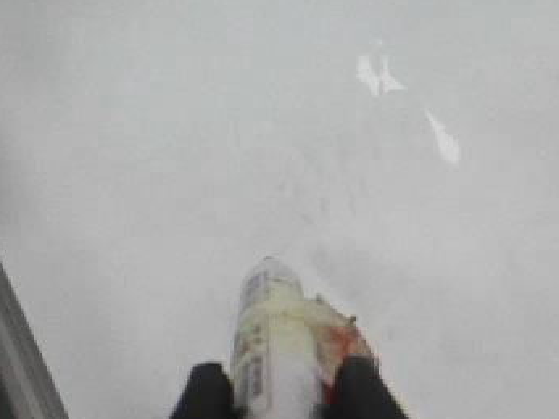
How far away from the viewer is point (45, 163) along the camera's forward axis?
1.041ft

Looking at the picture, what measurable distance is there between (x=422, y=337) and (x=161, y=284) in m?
0.097

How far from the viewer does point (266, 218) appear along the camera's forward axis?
0.251m

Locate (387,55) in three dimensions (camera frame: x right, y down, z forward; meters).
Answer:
(0.033, -0.047, 0.238)

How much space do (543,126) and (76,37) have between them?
197 mm

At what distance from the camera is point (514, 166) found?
20.9cm

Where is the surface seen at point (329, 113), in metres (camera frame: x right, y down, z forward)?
(0.016, -0.030, 0.246)

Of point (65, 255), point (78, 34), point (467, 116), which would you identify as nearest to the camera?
point (467, 116)

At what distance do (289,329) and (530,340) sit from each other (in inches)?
3.75

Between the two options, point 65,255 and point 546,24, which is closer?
point 546,24

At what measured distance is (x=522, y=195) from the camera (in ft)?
0.676

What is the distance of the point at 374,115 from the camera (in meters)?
0.236

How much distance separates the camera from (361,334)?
0.223 meters

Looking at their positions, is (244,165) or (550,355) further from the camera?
(244,165)

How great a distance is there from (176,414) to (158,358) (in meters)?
0.172

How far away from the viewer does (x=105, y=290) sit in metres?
0.284

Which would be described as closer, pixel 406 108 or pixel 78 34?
pixel 406 108

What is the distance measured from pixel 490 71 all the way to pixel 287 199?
0.237 feet

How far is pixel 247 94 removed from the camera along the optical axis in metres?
0.265

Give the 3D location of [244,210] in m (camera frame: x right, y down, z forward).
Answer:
(-0.012, 0.000, 0.256)

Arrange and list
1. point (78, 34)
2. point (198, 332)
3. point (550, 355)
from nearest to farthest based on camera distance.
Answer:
point (550, 355)
point (198, 332)
point (78, 34)

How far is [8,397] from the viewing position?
0.296m
